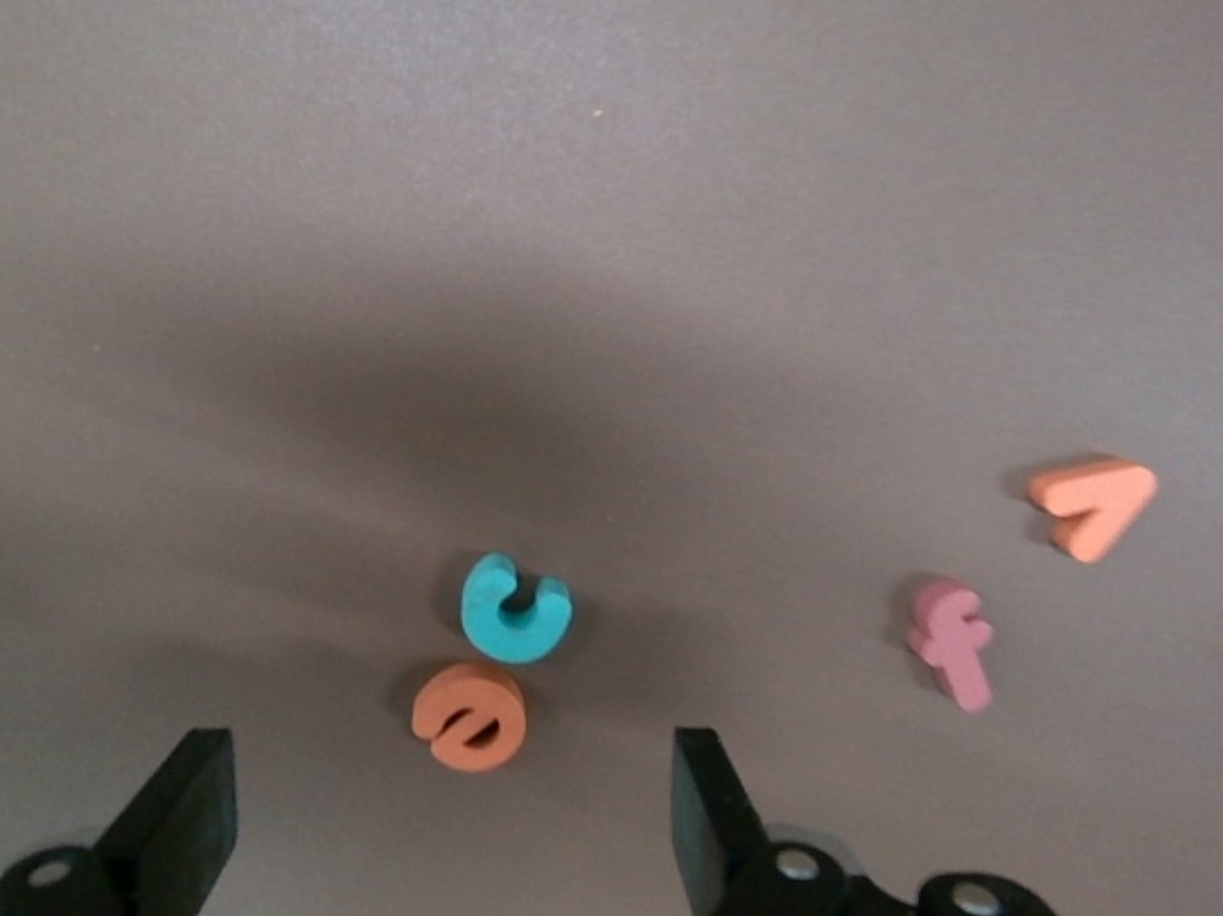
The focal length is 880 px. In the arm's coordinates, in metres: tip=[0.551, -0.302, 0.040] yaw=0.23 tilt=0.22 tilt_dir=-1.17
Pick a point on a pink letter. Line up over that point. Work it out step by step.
Pink letter: at (951, 639)
Going straight down, the gripper lands at: (456, 633)
Gap right in the picture ≈ 0.116 m
Gap up in the picture ≈ -0.003 m
Picture right, in the arm's axes = (cos(yaw), sin(yaw)) = (cos(0.23), sin(0.23)) = (0.974, 0.228)
Picture up, in the arm's axes = (-sin(yaw), cos(yaw)) = (-0.228, 0.974)
Move = gap right × picture right + gap up × picture up = 0.116 × (0.974, 0.228) + (-0.003) × (-0.228, 0.974) = (0.114, 0.024) m
Target = tip + move = (0.551, -0.302) + (0.114, 0.024) = (0.665, -0.278) m
Distance to move = √(0.114² + 0.024²) = 0.116 m
Lined up to begin with (within 0.02 m)? 0.116 ≥ 0.02, so no
